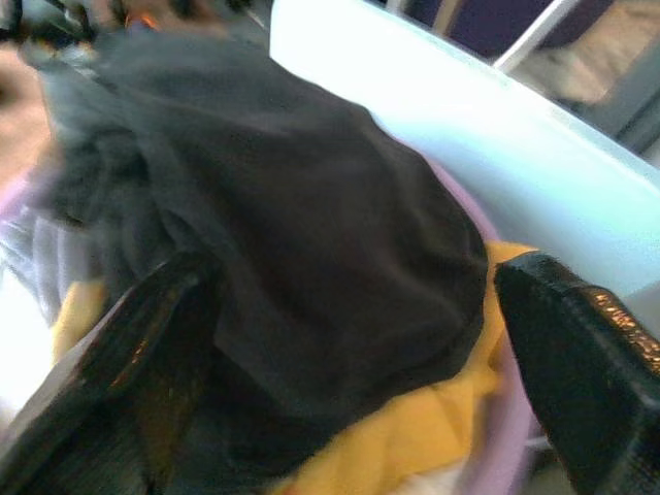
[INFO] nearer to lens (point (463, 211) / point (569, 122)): Point (463, 211).
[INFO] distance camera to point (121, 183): 139 millimetres.
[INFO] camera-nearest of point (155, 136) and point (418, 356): Point (155, 136).
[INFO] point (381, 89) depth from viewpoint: 340 millimetres.
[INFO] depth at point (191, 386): 83 millimetres.
